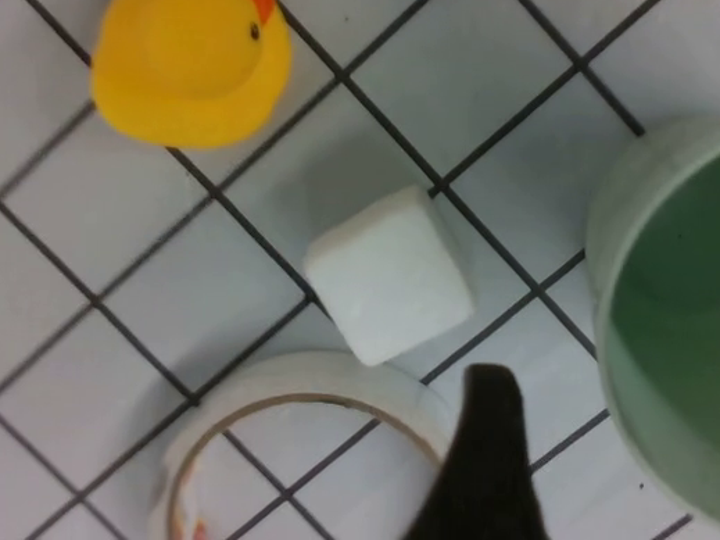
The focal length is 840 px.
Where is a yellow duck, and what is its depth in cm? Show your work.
Location: (190, 67)
Opposite edges: (93, 54), (290, 54)
Apparent size = 290 - 93 = 197 px
Physical size ≈ 4.8 cm
Distance from the camera = focal length * physical size / apparent size = 840 * 4.8 / 197 = 20.5 cm
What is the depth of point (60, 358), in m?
0.25
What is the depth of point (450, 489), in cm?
8.0
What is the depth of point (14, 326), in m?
0.25
